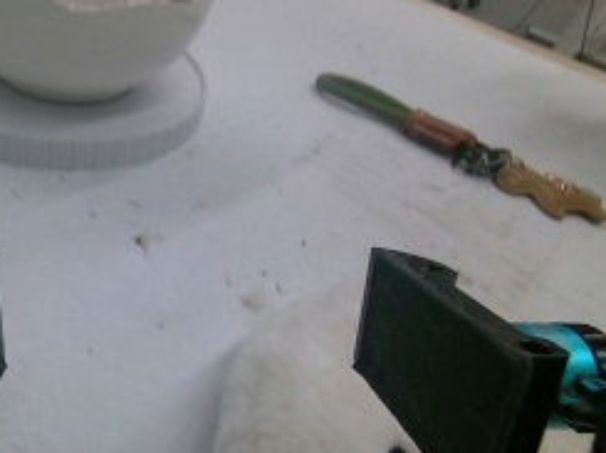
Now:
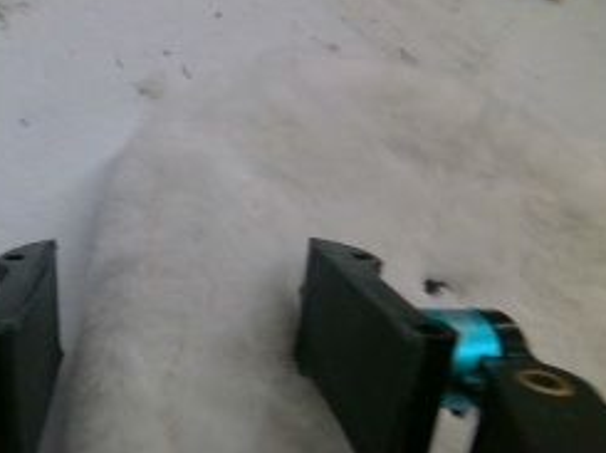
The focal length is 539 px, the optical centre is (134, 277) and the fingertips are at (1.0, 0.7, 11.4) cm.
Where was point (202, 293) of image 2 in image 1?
[293, 449]
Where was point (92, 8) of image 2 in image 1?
[208, 239]
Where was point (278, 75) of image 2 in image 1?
[353, 294]
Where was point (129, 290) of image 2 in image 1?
out of view
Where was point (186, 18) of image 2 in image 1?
[279, 246]
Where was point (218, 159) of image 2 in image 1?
[304, 355]
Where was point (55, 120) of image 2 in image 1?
[181, 324]
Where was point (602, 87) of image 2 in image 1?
out of view
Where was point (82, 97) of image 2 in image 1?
[201, 308]
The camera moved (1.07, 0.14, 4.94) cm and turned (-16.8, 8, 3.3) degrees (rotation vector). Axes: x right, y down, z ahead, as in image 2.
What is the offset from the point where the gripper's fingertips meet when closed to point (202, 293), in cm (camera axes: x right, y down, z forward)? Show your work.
In image 1: (293, 449)
Lens distortion: too large to triangulate
Depth by eye ≈ 10.9 cm
Right of the camera = (x - centre x) · depth / focal length = (202 - 134) · 10.9 / 539 = 1.4 cm
Down from the camera = (y - centre y) · depth / focal length = (293 - 277) · 10.9 / 539 = 0.3 cm
From the fingertips = (right, down, depth) - fingertips = (1.4, 0.3, 10.9) - (1.0, 0.7, 11.4) = (0.4, -0.4, -0.5) cm
Would the fingertips close on that exact spot? yes
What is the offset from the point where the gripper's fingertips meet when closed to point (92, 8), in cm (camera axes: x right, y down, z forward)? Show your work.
In image 1: (208, 239)
Lens distortion: small
With the camera's turn undone = (208, 239) rotated by (16.8, -8, -3.3) degrees = (127, 71)
Parallax in y = 71 - 8 = 63 px
Pixels from centre = 71 - 277 = -206 px
Depth = (focal length · move down - pixels from centre · move ahead) / parallax = (539 · 0.14 - (-206) · 4.94) / 63 = (75.46 - (-1017.64)) / 63 = 1093.1 / 63 = 17.4 cm
Right of the camera = (x - centre x) · depth / focal length = (92 - 134) · 17.4 / 539 = -1.4 cm
Down from the camera = (y - centre y) · depth / focal length = (8 - 277) · 17.4 / 539 = -8.7 cm
From the fingertips = (right, down, depth) - fingertips = (-1.4, -8.7, 17.4) - (1.0, 0.7, 11.4) = (-2.4, -9.4, 6.0) cm
Would the fingertips close on that exact spot? no
